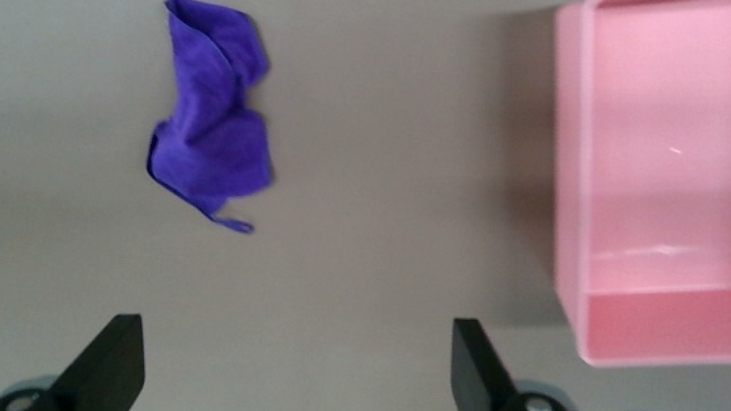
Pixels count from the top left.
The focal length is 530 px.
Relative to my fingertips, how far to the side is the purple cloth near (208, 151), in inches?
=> 4.1 in left
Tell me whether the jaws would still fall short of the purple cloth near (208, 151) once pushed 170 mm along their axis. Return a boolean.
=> true
